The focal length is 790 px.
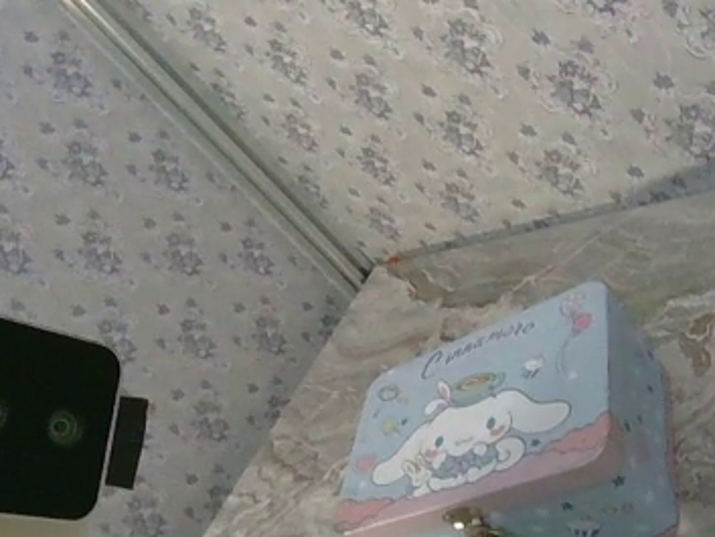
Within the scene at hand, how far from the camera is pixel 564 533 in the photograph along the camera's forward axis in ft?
1.305

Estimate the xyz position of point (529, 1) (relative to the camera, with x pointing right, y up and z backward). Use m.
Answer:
(0.115, 0.179, -0.561)

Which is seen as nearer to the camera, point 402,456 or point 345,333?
point 402,456

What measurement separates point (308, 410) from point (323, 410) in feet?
0.077

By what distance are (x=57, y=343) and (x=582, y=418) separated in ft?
0.905

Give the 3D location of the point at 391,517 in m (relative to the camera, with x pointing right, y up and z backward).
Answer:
(0.019, -0.136, -0.422)

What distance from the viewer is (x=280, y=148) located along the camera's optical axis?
836mm

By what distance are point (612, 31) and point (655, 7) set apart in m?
0.033

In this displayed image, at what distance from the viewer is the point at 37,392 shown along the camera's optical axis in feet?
0.559

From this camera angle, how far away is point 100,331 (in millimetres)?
746

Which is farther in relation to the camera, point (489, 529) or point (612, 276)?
point (612, 276)

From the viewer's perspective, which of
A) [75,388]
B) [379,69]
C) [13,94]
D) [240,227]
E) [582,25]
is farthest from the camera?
[240,227]

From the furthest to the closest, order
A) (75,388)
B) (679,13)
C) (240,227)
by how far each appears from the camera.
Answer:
(240,227) > (679,13) > (75,388)

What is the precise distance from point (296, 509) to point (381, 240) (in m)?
0.338

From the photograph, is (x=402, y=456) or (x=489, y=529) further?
(x=402, y=456)

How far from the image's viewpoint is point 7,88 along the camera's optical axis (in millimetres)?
727

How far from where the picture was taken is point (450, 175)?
2.404 feet

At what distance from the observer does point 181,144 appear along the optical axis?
0.826m

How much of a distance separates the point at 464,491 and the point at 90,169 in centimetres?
52.5

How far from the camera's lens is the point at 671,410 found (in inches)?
17.58

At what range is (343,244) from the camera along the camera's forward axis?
901 millimetres

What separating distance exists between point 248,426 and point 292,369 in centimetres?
8.3

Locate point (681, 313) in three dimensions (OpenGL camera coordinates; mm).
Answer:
(200, -28, -500)
